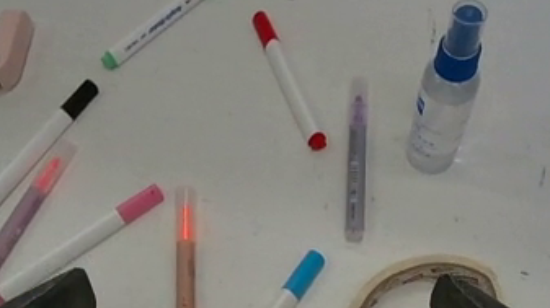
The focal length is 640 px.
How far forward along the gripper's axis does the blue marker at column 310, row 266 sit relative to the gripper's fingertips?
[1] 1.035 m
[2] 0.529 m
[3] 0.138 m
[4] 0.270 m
3
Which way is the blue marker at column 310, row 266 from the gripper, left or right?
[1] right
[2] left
1
